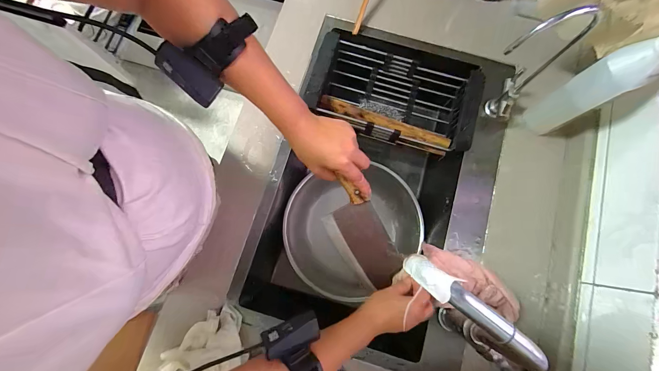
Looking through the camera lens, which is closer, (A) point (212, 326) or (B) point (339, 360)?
(B) point (339, 360)

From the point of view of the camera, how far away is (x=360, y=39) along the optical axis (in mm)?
643

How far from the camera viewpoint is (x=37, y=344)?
0.18 meters

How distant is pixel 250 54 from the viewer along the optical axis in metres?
0.33

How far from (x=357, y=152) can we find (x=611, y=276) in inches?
17.47

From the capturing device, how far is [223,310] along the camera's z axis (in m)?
0.51

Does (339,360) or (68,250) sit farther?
(339,360)

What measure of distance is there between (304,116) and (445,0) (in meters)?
0.58

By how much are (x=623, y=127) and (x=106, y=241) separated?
2.507 feet

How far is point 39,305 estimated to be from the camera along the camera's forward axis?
7.21 inches

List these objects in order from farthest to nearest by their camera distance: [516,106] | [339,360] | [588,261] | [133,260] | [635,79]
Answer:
[516,106]
[588,261]
[635,79]
[339,360]
[133,260]

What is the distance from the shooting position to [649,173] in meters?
0.43

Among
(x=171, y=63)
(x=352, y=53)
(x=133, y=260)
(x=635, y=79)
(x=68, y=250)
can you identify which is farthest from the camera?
(x=352, y=53)

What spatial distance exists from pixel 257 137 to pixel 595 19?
1.808 feet

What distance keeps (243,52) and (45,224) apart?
9.57 inches

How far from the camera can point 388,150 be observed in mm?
835

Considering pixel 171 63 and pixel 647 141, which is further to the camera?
pixel 647 141

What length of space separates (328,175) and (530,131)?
0.45 meters

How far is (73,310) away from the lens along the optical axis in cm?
20.3

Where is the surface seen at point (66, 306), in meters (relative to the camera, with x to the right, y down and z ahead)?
(-0.186, 0.086, 0.198)

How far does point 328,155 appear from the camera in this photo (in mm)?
370

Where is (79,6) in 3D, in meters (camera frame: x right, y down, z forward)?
(-0.729, -0.522, 0.815)

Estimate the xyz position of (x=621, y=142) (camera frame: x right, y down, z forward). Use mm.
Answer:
(506, -75, 485)
